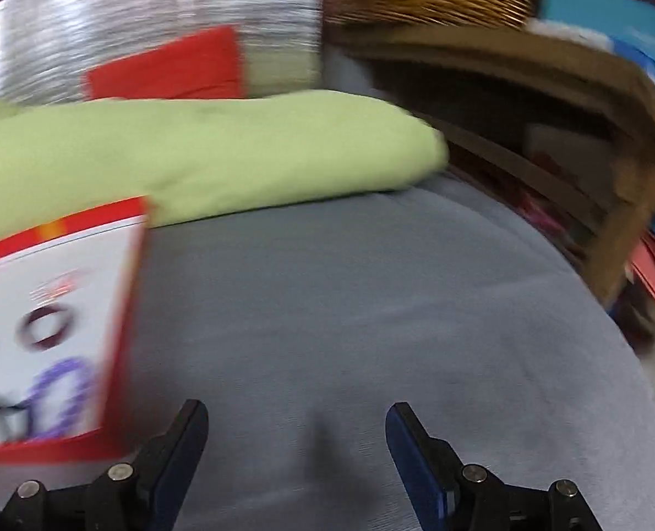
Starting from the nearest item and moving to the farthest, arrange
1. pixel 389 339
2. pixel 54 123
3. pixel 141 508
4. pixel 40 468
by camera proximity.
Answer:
pixel 141 508 → pixel 40 468 → pixel 389 339 → pixel 54 123

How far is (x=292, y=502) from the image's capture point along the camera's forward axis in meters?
0.127

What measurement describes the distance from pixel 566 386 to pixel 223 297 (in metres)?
0.265

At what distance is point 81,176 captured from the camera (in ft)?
0.919

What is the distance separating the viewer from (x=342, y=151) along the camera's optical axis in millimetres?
346

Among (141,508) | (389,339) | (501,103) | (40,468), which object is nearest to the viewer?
(141,508)

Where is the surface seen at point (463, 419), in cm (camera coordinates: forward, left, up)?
(17.0, -8.1, -8.6)

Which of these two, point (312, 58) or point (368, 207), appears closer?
point (368, 207)

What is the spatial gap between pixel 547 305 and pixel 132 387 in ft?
1.099

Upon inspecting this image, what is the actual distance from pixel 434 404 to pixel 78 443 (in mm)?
193

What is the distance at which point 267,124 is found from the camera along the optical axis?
1.092 ft

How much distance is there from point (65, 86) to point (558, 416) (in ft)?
3.742

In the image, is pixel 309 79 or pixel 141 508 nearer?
pixel 141 508

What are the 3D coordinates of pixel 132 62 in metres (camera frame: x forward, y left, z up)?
(0.638, 0.464, 0.541)

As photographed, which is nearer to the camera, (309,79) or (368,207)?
(368,207)

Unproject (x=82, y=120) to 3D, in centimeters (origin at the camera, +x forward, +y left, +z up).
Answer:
(28.3, 26.5, 17.9)

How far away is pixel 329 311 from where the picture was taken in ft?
0.772

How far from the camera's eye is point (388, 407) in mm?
176

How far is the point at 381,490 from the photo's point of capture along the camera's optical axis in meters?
0.135

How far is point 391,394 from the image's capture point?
0.183 meters

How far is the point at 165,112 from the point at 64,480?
35.7cm

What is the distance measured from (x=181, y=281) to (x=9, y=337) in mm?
166

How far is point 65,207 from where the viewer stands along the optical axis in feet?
0.925
